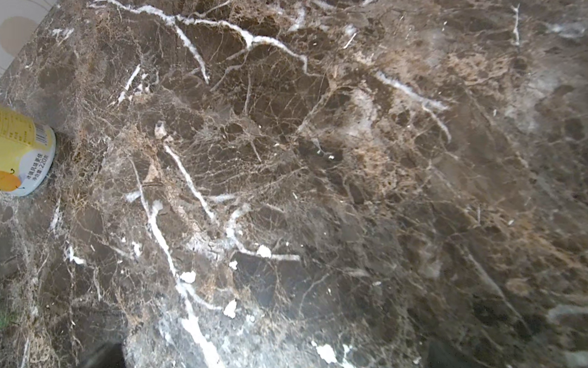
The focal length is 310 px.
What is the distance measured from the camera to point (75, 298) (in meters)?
0.239

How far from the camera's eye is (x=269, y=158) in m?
0.213

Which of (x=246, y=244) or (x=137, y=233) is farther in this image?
(x=137, y=233)

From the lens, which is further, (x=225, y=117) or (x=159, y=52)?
(x=159, y=52)

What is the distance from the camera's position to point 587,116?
16.0cm

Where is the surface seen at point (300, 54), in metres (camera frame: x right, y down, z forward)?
(0.004, -0.089, 0.227)

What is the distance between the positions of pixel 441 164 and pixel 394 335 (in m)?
0.088

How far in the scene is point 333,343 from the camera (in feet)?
0.557

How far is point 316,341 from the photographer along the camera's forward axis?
0.173m

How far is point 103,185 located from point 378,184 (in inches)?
9.08

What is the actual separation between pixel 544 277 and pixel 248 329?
0.151 meters

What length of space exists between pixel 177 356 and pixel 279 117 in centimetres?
16.3

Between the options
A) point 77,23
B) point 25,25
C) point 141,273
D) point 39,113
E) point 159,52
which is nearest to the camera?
point 141,273

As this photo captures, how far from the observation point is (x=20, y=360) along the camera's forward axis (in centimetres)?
24.2

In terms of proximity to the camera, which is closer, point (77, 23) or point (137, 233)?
point (137, 233)

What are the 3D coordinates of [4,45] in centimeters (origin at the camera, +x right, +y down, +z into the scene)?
(-41.5, -18.6, 41.4)

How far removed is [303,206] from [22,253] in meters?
0.277

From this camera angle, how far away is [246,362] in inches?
7.16

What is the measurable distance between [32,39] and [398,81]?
461mm

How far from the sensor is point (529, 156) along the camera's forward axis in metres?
0.164

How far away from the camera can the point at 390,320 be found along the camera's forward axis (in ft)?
0.538

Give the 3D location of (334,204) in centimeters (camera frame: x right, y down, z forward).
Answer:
(2.3, 1.1, 19.0)

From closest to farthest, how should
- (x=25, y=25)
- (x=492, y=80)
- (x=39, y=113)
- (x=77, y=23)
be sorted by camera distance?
(x=492, y=80)
(x=39, y=113)
(x=77, y=23)
(x=25, y=25)
